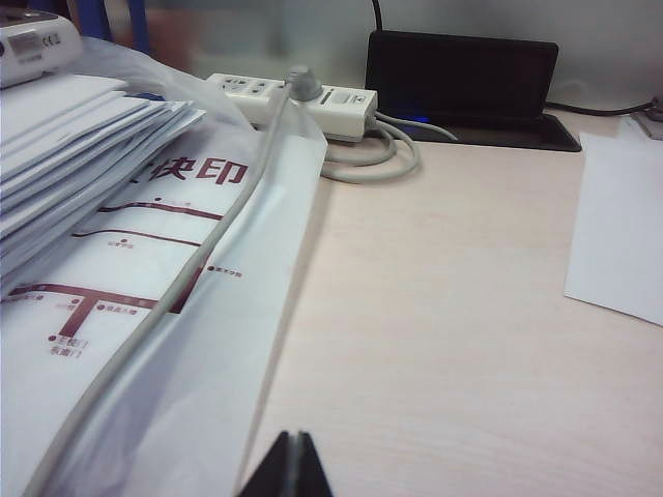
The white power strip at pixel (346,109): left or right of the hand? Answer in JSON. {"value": "right"}
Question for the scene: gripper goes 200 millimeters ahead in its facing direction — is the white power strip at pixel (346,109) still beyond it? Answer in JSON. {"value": true}
